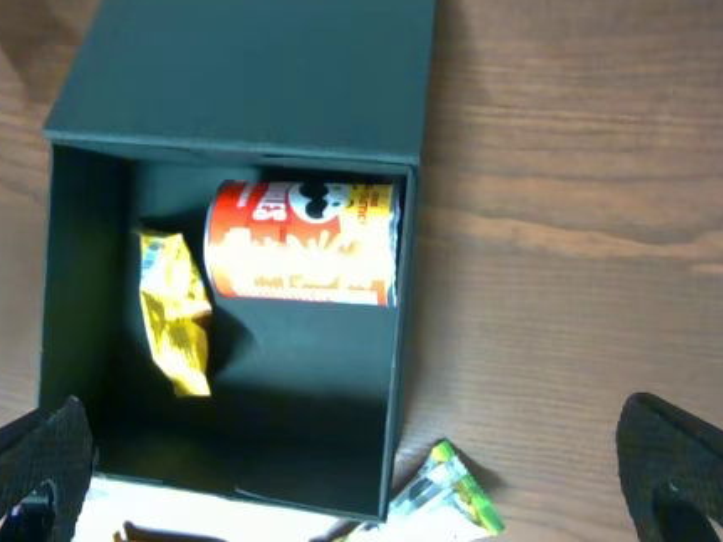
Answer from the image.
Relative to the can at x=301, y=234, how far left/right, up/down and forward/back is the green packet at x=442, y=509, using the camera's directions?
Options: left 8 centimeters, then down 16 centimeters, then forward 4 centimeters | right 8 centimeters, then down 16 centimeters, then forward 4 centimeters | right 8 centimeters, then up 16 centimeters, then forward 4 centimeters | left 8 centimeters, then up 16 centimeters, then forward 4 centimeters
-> right 8 centimeters, then down 16 centimeters, then forward 4 centimeters
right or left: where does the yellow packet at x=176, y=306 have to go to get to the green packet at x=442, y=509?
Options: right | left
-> right
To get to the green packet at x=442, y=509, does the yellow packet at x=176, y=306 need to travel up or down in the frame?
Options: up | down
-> down
